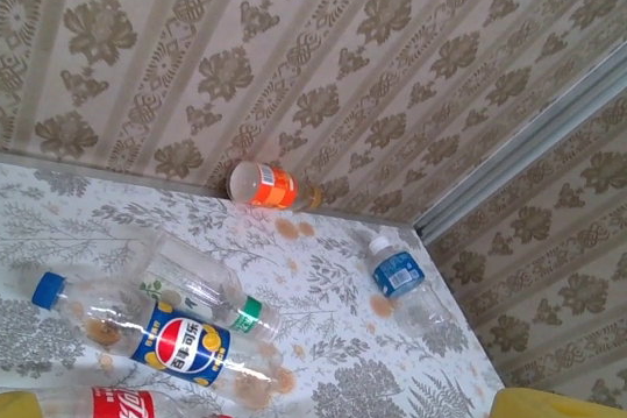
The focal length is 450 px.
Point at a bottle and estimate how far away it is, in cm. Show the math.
Position in the image: (256, 183)
Edge pixels: (271, 207), (278, 169)
Size in the image = sqrt((278 - 271)^2 + (207 - 169)^2) = 39 px
Actual size: about 5.3 cm
Depth = focal length * actual size / size in the image = 450 * 5.3 / 39 = 61.2 cm
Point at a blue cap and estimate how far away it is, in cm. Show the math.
Position in the image: (49, 288)
Edge pixels: (39, 307), (56, 273)
Size in the image = sqrt((56 - 39)^2 + (307 - 273)^2) = 38 px
Actual size: about 3.1 cm
Depth = focal length * actual size / size in the image = 450 * 3.1 / 38 = 36.7 cm
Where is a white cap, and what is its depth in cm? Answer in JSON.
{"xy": [379, 243], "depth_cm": 70.4}
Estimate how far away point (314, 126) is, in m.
0.625
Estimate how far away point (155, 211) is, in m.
0.552
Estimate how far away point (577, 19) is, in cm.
59.9
